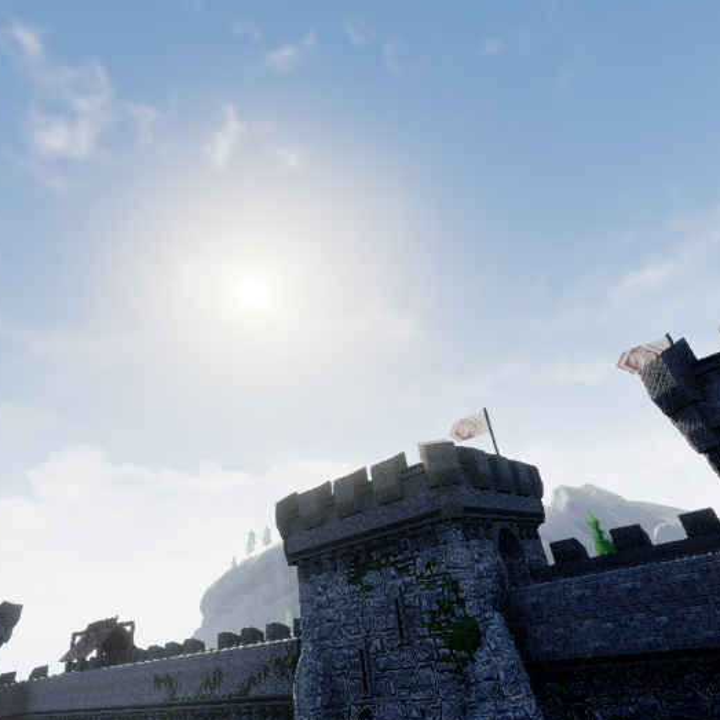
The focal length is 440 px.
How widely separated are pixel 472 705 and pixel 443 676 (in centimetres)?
136

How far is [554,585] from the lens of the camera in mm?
18098

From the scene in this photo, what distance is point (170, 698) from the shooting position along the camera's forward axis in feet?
104

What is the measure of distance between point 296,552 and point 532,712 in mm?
12380

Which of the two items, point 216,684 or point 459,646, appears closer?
point 459,646

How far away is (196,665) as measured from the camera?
31.0m

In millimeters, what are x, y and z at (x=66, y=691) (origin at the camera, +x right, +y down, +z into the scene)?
(-25959, 29620, 41497)

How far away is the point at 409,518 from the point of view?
19.6m

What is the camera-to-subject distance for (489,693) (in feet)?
52.5

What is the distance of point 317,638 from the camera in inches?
858

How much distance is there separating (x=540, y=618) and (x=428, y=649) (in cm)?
470

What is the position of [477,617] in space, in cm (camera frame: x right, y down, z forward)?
(461, 1006, 1738)

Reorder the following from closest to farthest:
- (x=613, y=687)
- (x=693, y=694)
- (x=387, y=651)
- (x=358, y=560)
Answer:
(x=693, y=694)
(x=613, y=687)
(x=387, y=651)
(x=358, y=560)

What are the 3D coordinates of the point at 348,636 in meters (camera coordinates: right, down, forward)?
(-0.43, 12.66, 20.64)

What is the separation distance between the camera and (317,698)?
20374 mm

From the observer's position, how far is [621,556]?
1980 cm

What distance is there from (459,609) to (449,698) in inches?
119

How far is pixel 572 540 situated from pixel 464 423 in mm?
9723

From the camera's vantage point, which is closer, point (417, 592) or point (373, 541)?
point (417, 592)

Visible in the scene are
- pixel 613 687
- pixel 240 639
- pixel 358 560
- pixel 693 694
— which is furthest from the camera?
pixel 240 639

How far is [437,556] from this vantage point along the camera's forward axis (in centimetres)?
1885

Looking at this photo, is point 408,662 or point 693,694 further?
point 408,662

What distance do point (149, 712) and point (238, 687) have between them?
420 inches
